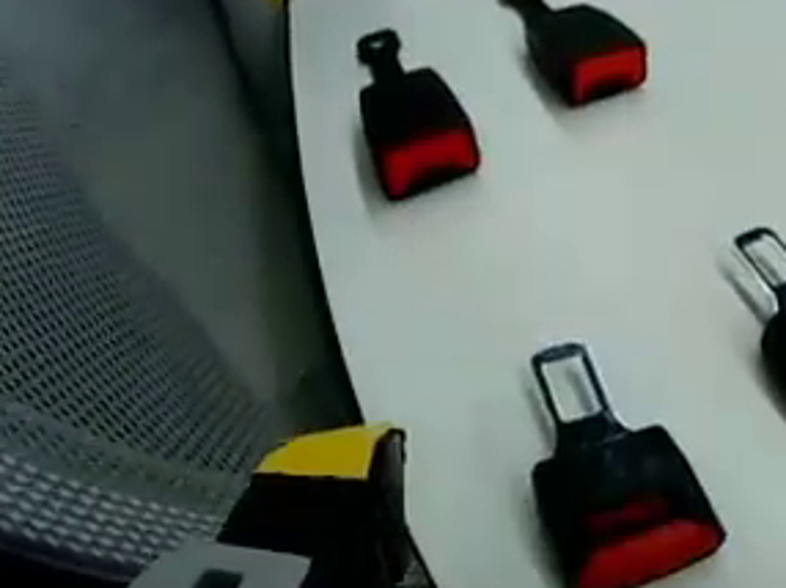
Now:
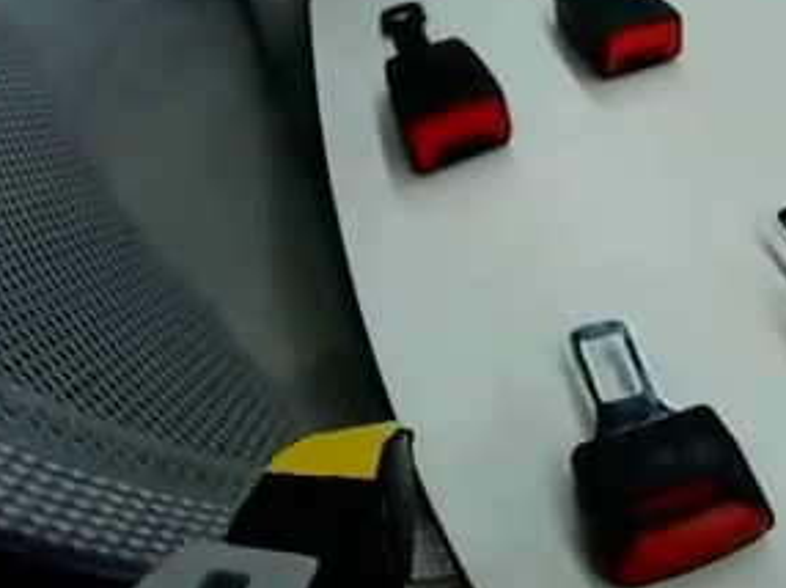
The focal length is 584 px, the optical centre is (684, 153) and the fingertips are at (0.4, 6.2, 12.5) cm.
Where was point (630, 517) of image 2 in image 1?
[587, 532]
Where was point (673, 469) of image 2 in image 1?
[628, 486]
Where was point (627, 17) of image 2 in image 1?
[595, 45]
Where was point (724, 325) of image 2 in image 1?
[681, 348]
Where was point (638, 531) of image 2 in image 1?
[595, 545]
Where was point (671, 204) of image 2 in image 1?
[633, 230]
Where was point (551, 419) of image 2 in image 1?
[514, 437]
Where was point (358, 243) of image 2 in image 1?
[334, 269]
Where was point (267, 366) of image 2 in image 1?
[251, 387]
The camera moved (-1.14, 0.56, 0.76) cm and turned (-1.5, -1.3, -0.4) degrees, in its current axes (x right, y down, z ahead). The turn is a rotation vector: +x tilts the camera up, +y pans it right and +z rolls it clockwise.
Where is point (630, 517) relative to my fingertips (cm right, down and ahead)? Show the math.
Match in image 1: (587, 532)
Lens distortion: too large to triangulate
Estimated depth ≈ 14.1 cm
Right of the camera ≈ -1.5 cm
Down from the camera ≈ 10.3 cm
From the fingertips = (right, down, depth) − fingertips = (-1.5, 10.3, 14.1) − (0.4, 6.2, 12.5) = (-1.9, 4.1, 1.6) cm
If I closed now, would that point be between the fingertips? no
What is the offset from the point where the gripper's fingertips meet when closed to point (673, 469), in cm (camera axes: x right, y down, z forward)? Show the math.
Match in image 1: (628, 486)
Lens distortion: too large to triangulate
Estimated depth ≈ 15.5 cm
Right of the camera ≈ -0.3 cm
Down from the camera ≈ 9.4 cm
From the fingertips = (right, down, depth) − fingertips = (-0.3, 9.4, 15.5) − (0.4, 6.2, 12.5) = (-0.7, 3.2, 3.0) cm
If I closed now, would that point be between the fingertips? no
